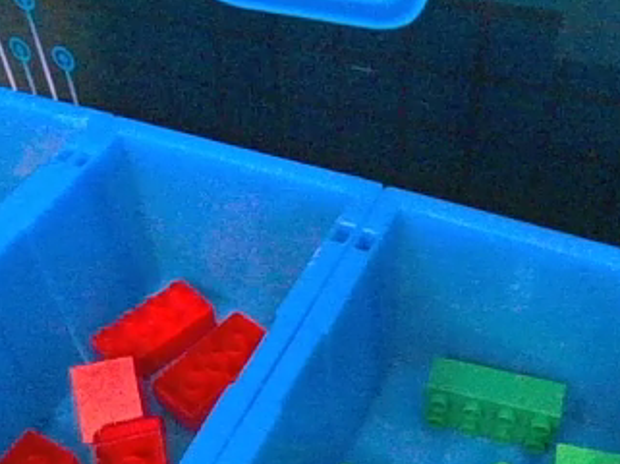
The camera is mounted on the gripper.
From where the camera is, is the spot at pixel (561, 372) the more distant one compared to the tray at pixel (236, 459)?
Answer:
Yes.
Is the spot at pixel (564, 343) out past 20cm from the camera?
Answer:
Yes.
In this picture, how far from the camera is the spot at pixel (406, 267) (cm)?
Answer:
34.9
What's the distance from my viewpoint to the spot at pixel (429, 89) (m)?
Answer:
0.404
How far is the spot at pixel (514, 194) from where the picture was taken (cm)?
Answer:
42.1
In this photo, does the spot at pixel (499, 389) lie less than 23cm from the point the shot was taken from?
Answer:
No.
